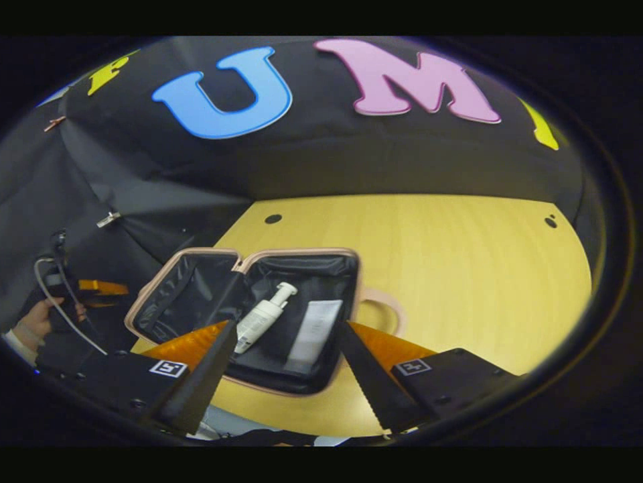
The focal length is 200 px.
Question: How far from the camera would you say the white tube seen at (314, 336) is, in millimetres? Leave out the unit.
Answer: 286

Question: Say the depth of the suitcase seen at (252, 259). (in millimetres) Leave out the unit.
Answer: 376

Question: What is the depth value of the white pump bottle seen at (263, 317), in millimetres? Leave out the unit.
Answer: 303

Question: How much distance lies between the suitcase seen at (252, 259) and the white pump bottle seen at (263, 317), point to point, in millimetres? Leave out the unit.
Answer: 133

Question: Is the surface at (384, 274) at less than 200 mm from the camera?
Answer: no

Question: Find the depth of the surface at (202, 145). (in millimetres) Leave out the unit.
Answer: 411

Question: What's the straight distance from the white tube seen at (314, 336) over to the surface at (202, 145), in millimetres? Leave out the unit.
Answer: 570

